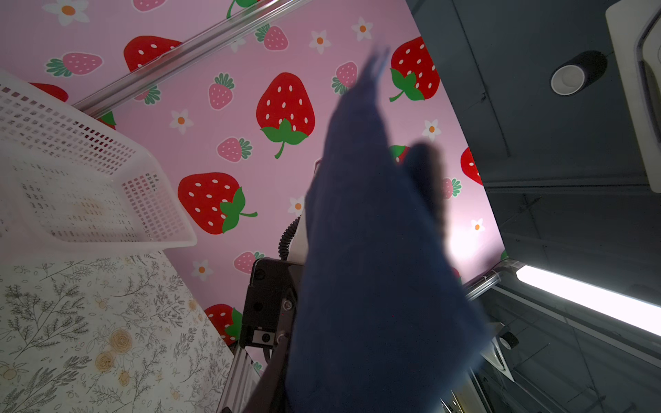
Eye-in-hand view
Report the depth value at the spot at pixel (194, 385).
Approx. 48.5 cm
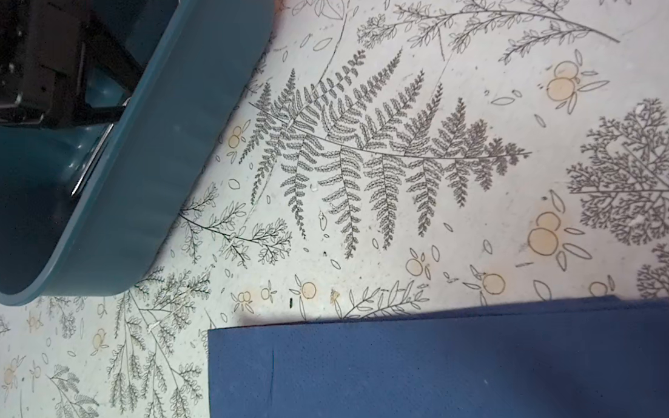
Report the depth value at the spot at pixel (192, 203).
Approx. 26.4 cm
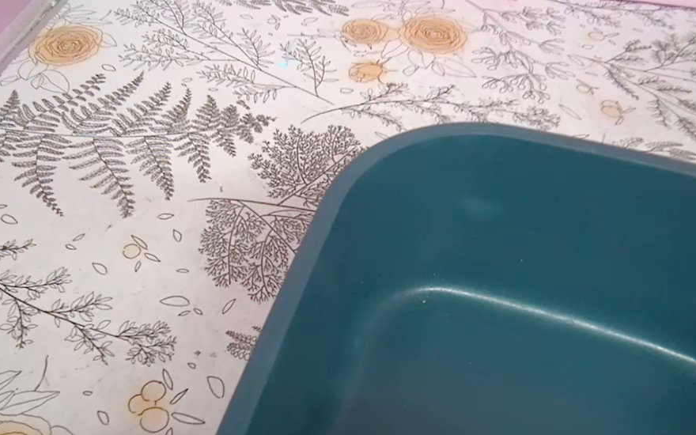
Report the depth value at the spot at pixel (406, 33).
Approx. 33.7 cm
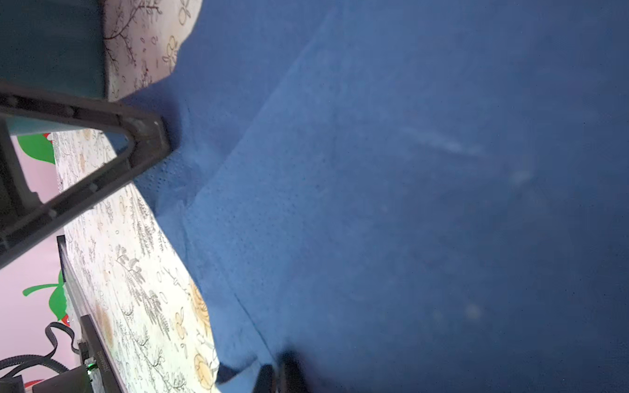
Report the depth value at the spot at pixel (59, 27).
Approx. 16.1 cm
